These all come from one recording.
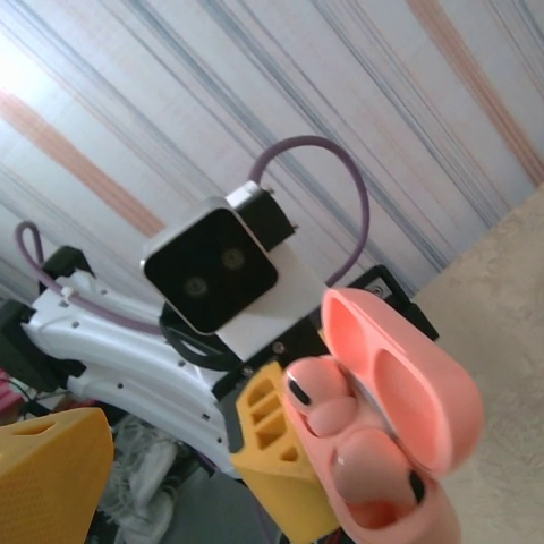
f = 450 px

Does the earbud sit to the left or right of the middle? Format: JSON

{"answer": "right"}

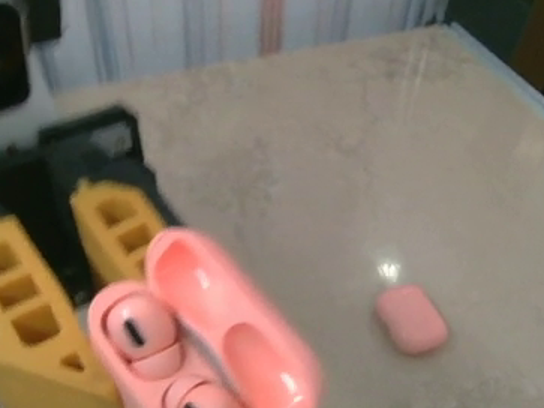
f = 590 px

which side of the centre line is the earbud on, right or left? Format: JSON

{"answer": "left"}

